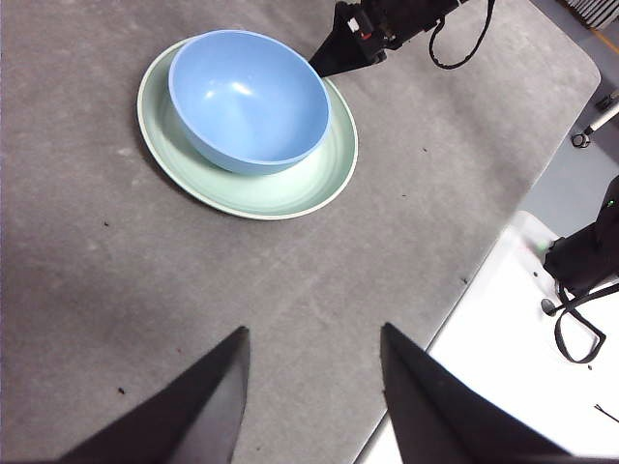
I want to know how far the white panel @ (513, 359) is from the camera.
Answer: 422 mm
Is the spot at pixel (29, 24) located more distant from the camera compared to the spot at pixel (487, 50)?
Answer: no
Depth estimate for the spot at pixel (428, 157), please.
Answer: 512 mm
Order the spot at pixel (218, 418) and the spot at pixel (272, 205) by distance to the camera: which is closest?
Answer: the spot at pixel (218, 418)
How far is the white panel @ (513, 359) from the spot at pixel (29, 24)?
Answer: 536 mm
Tell me the distance from the viewpoint to the spot at pixel (123, 421).
Answer: 77 mm
How far is the spot at pixel (260, 351) from where the picture was taken?
Answer: 335 mm
Distance from the spot at pixel (487, 50) to the spot at pixel (428, 157)?
Answer: 284 mm
